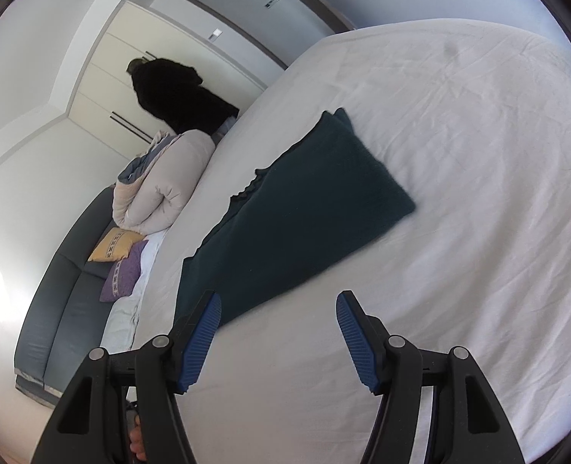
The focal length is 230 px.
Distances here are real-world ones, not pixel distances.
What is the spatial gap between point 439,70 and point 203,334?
14.46 inches

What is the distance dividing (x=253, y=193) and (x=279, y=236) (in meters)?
0.16

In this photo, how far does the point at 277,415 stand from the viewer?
0.495ft

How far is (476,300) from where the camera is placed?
0.324 ft

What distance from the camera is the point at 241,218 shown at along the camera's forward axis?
37.3 cm

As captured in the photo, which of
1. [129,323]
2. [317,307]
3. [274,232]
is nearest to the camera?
[317,307]

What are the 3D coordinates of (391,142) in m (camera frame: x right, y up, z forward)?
(0.116, 0.097, 0.223)

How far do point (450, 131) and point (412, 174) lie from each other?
6.1 cm

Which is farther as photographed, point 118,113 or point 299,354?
point 118,113

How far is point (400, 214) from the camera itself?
0.16 m

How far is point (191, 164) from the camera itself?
1.16 m

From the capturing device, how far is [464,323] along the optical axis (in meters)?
0.10

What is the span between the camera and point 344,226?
0.20m

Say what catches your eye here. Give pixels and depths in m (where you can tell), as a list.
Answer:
- black fluffy garment (178, 96)
- grey headboard (57, 306)
- bunched pale duvet (160, 183): 1.042 m
- yellow cushion (113, 244): 1.195 m
- purple cushion (124, 271): 1.074 m

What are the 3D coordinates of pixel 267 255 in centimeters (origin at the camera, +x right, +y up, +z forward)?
(-2.1, -2.7, 26.8)

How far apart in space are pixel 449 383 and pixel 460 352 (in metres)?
0.01

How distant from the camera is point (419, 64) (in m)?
0.24

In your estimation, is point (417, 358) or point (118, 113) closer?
point (417, 358)
